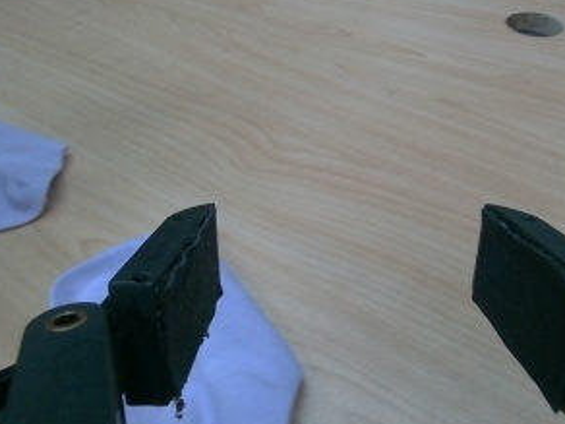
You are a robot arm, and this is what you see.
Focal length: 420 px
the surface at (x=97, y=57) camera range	15 in.
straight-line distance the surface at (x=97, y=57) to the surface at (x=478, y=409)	15 in.
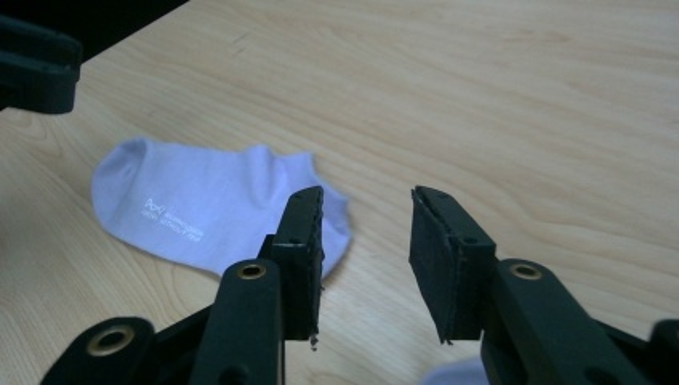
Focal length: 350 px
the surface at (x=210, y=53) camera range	13 in.
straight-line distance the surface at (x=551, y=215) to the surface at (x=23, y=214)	13 in.
